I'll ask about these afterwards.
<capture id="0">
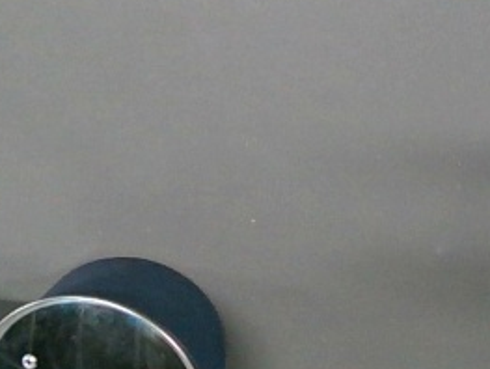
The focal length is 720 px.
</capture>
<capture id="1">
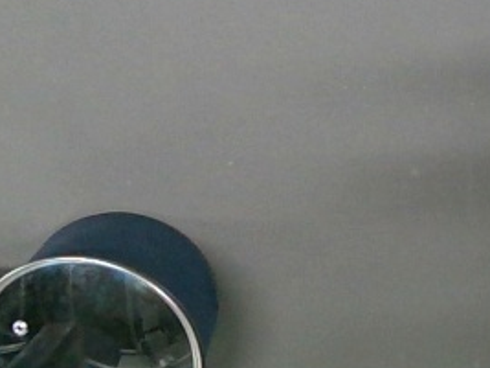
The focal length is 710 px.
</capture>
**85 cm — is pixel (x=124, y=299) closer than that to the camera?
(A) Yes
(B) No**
A

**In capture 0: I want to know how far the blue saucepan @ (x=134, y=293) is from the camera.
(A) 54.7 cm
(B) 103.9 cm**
A

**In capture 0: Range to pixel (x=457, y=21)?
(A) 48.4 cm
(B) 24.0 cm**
A

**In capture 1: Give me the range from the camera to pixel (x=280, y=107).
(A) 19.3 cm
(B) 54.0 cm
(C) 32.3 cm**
B

